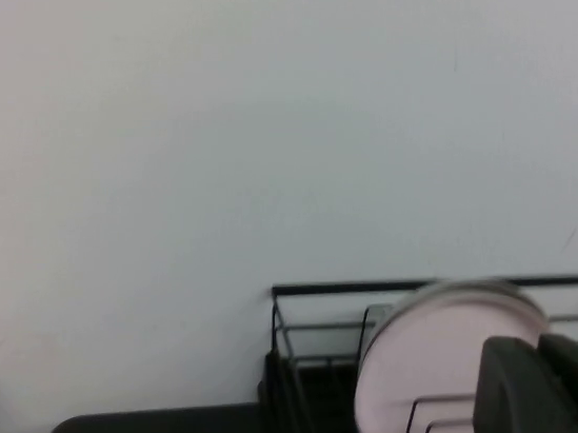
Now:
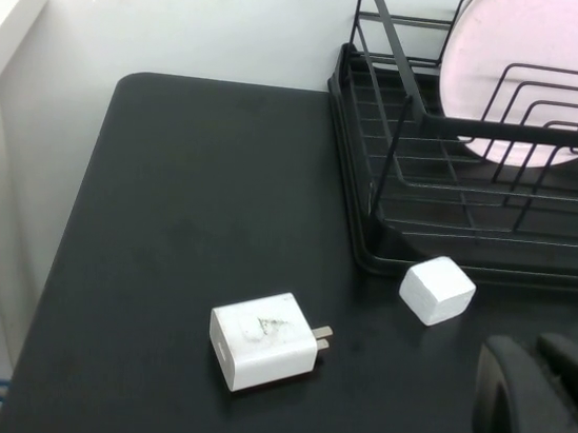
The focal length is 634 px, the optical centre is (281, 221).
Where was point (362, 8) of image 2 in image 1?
[280, 324]
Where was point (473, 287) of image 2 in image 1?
out of view
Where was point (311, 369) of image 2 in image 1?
out of view
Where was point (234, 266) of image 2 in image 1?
out of view
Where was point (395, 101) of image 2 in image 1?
[323, 412]
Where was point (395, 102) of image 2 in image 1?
[323, 413]
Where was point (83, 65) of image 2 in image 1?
[15, 412]
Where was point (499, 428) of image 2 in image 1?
on the gripper
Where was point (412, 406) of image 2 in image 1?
out of view
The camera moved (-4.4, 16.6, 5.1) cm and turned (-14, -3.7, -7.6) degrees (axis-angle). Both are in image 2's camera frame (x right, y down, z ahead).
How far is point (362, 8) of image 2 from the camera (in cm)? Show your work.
Same point in image 1: (280, 324)
Lens distortion: small
Without the rotation = (280, 324) rotated by (14, 3.7, 7.6) degrees = (318, 170)
Parallax in y = 170 − 8 = 162 px
Pixels from centre = 170 − 221 = -51 px
Depth = (focal length × move down − pixels from centre × move ahead) / parallax = (634 × 16.6 − (-51) × 5.1) / 162 = (10524.4 − (-260.1)) / 162 = 10784.5 / 162 = 66.6 cm
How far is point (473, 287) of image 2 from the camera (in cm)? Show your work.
Same point in image 1: out of view, so can't triangulate
Estimated depth ≈ 43.4 cm
